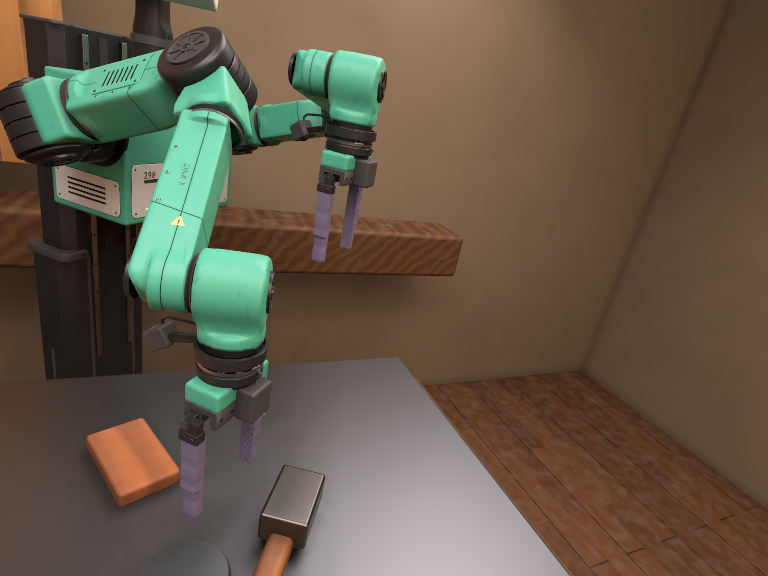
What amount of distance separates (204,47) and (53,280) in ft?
1.994

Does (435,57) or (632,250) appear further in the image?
(632,250)

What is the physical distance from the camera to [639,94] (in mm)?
2057

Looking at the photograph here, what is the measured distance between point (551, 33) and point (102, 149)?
169.6cm

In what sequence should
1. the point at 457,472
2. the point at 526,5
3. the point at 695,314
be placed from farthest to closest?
the point at 695,314
the point at 526,5
the point at 457,472

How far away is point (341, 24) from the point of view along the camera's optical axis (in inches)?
57.56

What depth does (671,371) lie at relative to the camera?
2.263 meters

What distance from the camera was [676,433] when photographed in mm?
2239

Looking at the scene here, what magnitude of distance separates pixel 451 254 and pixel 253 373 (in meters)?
1.229

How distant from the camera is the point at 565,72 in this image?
6.100ft

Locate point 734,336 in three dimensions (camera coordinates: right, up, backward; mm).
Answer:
(1523, -211, -2016)

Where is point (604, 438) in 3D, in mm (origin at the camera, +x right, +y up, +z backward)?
(1022, -698, -2150)

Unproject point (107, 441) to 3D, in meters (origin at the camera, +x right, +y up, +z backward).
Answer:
(-0.349, -0.194, -0.586)

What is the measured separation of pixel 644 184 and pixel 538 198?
659mm

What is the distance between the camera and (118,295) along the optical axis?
98.4 centimetres

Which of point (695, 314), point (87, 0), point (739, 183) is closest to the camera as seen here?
point (87, 0)

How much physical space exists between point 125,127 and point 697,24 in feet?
7.924

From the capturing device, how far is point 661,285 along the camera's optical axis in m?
2.310

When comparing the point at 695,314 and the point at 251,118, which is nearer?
the point at 251,118

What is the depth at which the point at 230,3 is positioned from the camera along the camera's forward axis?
1325 mm

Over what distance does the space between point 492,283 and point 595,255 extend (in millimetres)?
629

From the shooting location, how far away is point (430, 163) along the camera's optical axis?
178.8 cm

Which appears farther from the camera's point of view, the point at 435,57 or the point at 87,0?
the point at 435,57
